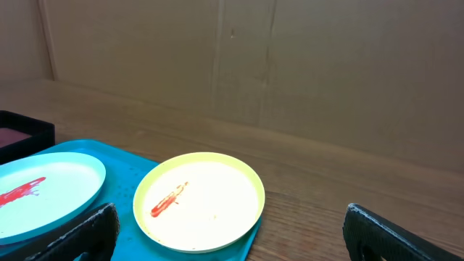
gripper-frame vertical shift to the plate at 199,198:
17 centimeters down
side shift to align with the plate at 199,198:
5 centimeters left
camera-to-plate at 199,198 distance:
35 centimeters
